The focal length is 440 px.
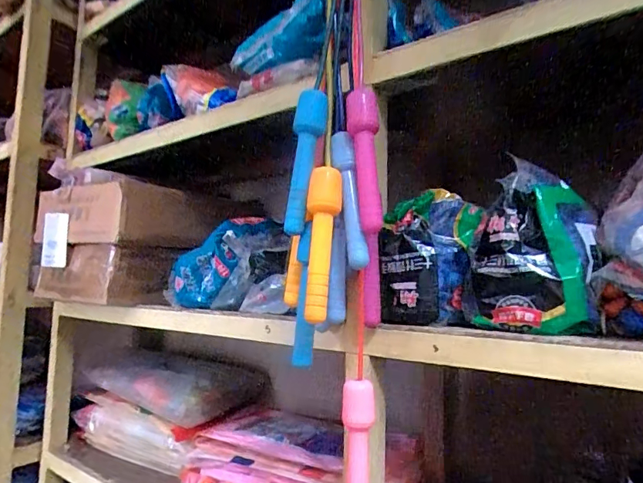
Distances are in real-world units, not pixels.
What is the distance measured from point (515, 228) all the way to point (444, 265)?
7.9 cm

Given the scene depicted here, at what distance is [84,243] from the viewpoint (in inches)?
29.56

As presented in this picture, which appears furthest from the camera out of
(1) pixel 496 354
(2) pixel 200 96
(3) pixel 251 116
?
(2) pixel 200 96

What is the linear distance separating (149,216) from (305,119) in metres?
0.41

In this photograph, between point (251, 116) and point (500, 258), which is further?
point (251, 116)

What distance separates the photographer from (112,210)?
0.70 metres

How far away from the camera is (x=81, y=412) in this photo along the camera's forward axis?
3.032 feet

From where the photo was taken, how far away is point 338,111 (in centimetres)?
43.8

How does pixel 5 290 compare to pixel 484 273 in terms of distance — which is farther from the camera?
pixel 5 290

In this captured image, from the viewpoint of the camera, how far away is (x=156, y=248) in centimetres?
75.1

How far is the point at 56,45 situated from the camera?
97.2 centimetres

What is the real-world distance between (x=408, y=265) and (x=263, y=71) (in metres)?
0.34

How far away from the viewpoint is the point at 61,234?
775mm

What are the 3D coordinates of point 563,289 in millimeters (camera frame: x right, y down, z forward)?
(205, 41, 373)

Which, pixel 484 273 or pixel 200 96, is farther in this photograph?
pixel 200 96

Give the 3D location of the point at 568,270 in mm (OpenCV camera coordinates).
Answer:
(211, 25, 374)

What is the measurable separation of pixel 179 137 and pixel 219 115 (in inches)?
4.37

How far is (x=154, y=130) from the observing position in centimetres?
79.9

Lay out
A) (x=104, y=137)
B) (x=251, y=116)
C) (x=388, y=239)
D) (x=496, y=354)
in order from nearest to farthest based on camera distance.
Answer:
(x=496, y=354), (x=388, y=239), (x=251, y=116), (x=104, y=137)

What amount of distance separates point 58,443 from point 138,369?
0.721ft

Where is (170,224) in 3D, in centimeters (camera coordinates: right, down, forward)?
(-26.0, -2.8, 75.2)

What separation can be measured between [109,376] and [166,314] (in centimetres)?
32.9

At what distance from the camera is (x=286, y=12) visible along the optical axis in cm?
52.6
